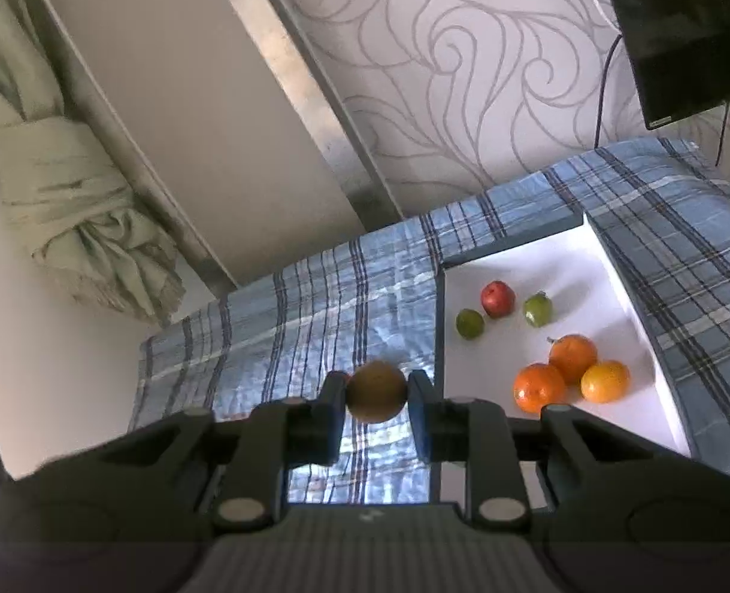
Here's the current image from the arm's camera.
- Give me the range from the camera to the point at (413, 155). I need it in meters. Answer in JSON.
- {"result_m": 0.720}
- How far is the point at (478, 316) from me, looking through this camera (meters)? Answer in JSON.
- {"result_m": 0.418}
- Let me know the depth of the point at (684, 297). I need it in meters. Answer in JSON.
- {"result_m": 0.322}
